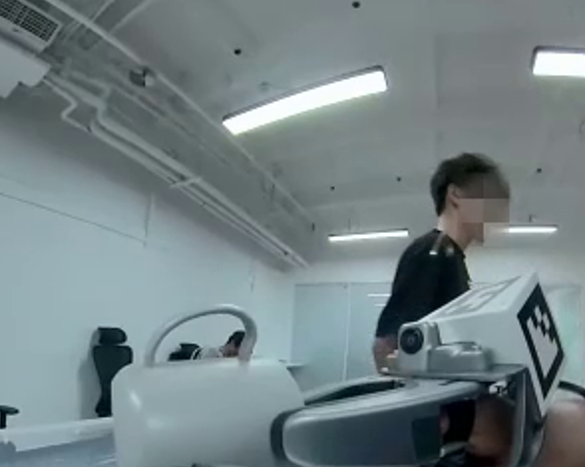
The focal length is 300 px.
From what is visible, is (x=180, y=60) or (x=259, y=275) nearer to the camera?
(x=180, y=60)

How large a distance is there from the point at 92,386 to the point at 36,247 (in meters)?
1.326

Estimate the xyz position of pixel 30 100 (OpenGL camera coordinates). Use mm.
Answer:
(-2049, 1313, -1943)

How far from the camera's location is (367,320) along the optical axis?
17.594 ft

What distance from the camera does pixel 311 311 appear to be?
5.796m

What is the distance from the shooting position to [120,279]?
2.516 metres

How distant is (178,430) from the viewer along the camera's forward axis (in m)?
0.104

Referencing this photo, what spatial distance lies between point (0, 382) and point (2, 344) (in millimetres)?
290

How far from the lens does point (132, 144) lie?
2.361m

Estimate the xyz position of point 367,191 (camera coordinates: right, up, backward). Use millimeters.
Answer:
(1196, 680, -5159)

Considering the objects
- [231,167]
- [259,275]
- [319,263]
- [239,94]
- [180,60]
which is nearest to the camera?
[180,60]

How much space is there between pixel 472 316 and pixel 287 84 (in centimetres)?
330.5

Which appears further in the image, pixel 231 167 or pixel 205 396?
pixel 231 167

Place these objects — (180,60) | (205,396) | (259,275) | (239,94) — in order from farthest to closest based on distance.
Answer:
1. (259,275)
2. (239,94)
3. (180,60)
4. (205,396)

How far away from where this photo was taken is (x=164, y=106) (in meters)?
2.594

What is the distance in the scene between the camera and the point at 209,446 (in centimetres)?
10.7

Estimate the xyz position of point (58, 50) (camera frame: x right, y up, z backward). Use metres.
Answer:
(-1.506, 1.458, -1.691)

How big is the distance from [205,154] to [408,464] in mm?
3762

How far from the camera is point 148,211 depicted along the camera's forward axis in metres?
3.022

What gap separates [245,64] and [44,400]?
11.323ft

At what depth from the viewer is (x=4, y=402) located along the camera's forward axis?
1234mm

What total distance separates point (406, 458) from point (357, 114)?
151.05 inches
